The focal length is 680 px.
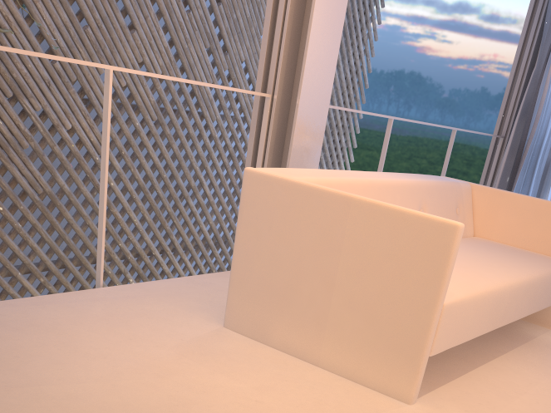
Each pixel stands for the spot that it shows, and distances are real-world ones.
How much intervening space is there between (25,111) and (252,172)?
2116mm

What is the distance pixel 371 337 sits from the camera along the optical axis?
1335mm

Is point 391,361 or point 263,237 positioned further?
point 263,237

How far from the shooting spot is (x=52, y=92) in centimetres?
336

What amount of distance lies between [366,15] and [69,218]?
3.19 m

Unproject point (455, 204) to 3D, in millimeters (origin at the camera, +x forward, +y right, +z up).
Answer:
(2098, 524, 3)

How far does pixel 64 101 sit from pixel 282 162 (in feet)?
5.28

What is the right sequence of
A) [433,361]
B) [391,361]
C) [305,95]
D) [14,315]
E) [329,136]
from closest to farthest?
[391,361], [14,315], [433,361], [305,95], [329,136]

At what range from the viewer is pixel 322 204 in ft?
4.61

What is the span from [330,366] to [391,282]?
222mm

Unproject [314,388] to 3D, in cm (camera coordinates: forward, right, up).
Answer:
(129, 8, -34)

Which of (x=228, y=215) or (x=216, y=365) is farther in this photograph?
(x=228, y=215)

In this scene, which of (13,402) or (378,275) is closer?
(13,402)

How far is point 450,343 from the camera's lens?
1.35 metres

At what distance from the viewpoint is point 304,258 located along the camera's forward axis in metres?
1.43

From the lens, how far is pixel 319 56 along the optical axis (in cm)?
209

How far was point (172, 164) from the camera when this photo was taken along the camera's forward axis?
13.6ft

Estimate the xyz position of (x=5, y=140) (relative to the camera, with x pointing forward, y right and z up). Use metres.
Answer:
(3.17, -1.14, 0.26)

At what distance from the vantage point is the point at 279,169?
5.20ft

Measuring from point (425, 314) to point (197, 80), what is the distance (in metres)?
3.15

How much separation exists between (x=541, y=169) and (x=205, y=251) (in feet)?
6.84

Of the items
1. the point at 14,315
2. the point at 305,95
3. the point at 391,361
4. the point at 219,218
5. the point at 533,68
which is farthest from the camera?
the point at 219,218

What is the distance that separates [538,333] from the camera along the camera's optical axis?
1.98 metres
